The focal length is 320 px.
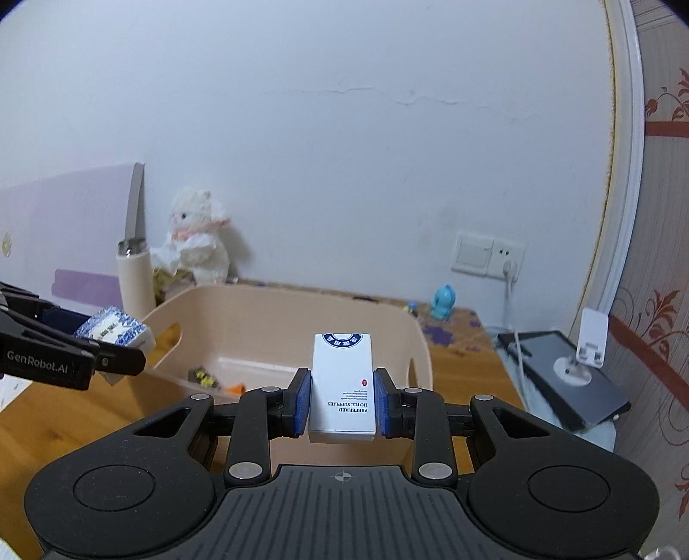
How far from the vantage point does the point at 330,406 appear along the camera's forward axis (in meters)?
0.126

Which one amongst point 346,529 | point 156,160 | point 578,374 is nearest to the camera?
point 346,529

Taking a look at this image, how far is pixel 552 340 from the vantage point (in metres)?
0.658

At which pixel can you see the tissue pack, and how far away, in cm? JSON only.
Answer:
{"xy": [114, 329], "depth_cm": 18.4}

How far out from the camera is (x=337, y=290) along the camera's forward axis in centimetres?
74.2

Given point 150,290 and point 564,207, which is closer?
point 150,290

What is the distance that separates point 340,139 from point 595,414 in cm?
74.2

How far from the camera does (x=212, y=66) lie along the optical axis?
548mm

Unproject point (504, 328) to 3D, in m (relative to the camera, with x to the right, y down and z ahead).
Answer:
(0.403, 0.063, 0.731)

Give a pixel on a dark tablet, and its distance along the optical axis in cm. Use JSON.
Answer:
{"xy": [540, 363], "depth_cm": 57.6}

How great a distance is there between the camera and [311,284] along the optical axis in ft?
2.436

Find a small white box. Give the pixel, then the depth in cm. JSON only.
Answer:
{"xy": [343, 384], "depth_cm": 13.3}

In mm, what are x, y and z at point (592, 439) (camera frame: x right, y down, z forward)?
(477, 260, 434)

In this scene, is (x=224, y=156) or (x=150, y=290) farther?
(x=224, y=156)

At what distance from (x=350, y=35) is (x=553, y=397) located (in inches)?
32.82

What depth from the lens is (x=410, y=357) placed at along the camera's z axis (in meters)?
0.355

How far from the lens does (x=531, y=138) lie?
21.67 inches

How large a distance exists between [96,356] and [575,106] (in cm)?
90.6

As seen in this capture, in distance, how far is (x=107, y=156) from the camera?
645 mm

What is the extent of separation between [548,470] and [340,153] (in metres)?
0.666
